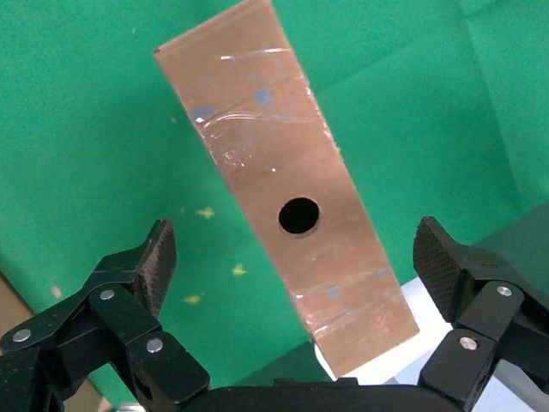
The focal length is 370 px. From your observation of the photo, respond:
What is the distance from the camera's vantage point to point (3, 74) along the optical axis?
0.334 metres

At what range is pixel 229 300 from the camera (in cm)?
45.1

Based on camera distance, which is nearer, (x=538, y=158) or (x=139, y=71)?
(x=139, y=71)

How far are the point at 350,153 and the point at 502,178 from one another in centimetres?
22.2

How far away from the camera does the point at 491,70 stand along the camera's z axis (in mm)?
453

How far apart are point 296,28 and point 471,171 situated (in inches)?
11.23

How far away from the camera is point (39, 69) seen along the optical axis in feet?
1.115

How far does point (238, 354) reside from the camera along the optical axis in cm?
47.4

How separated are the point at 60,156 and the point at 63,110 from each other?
0.045 m

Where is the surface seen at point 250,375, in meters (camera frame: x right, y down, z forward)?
(-0.032, 0.225, 0.490)

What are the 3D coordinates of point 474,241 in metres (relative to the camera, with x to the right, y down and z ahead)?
(0.270, 0.048, 0.504)

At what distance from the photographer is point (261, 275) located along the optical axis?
453mm

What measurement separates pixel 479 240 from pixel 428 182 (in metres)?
0.121

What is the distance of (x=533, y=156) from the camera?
0.498 m

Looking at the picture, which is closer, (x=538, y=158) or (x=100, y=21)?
(x=100, y=21)

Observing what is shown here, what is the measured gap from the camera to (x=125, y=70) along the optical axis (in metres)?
0.355

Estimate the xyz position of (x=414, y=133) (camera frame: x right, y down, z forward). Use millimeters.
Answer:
(168, -87, 449)

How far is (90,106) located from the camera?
357 mm

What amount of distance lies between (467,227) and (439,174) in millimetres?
88

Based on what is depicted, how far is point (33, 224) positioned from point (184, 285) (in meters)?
0.169

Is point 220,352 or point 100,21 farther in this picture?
point 220,352
